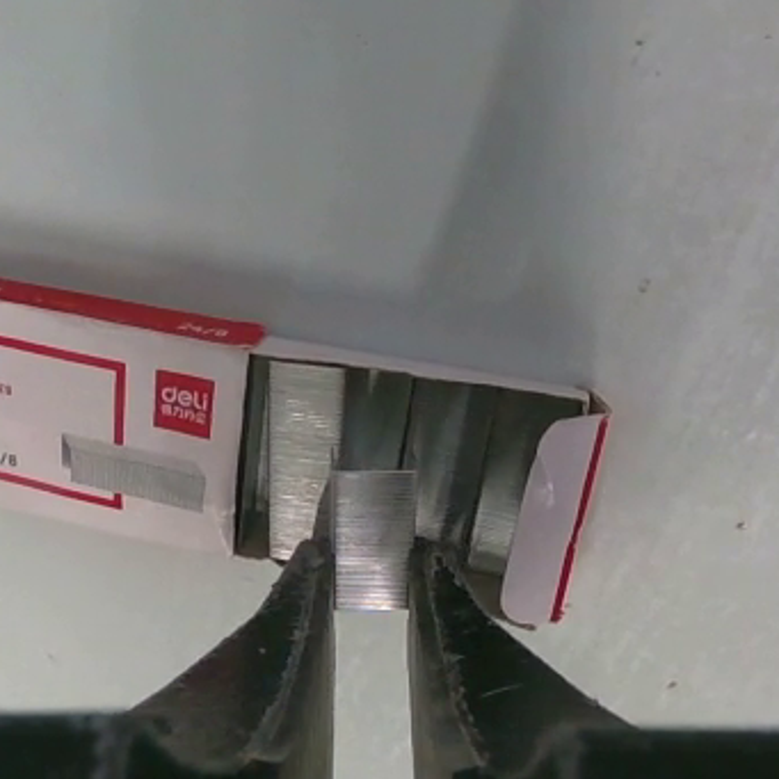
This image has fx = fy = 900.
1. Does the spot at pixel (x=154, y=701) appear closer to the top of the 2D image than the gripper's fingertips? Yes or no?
No.
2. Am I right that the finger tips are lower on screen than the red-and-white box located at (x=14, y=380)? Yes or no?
Yes.
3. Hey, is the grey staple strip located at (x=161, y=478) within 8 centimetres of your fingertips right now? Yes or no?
yes
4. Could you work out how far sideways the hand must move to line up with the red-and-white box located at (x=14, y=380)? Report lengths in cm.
Probably 6.0 centimetres left.
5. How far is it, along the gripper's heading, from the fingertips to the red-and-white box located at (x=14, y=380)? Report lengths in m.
Around 0.023 metres to go.
